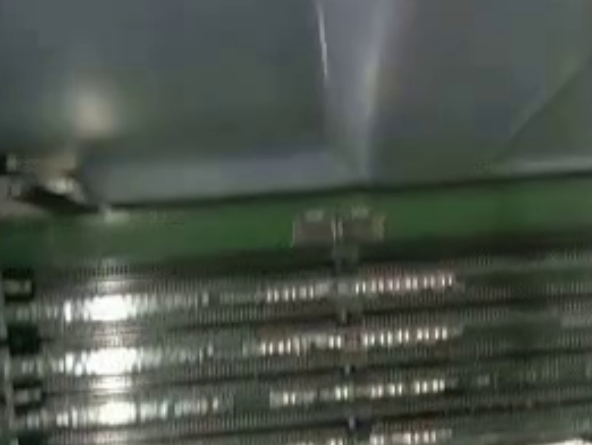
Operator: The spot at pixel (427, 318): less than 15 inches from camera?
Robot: Yes.
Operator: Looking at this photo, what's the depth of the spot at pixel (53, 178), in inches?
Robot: It's about 6.8 inches away.
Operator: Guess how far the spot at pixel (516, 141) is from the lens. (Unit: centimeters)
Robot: Looks like 14.5 centimeters.
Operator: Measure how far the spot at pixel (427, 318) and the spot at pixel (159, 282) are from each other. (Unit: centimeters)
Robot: They're about 5.3 centimeters apart.
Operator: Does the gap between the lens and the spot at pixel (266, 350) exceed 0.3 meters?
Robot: No.
